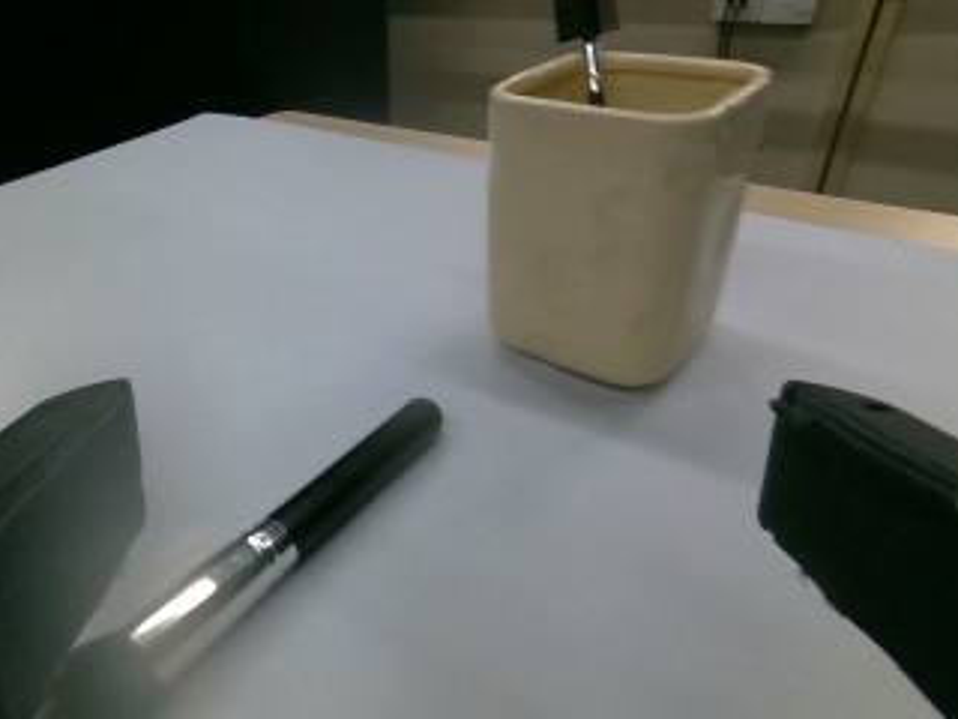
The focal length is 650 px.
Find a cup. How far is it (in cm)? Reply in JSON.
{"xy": [615, 175], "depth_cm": 20.8}
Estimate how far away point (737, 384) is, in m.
0.256
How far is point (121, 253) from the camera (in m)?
0.403
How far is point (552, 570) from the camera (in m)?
0.194
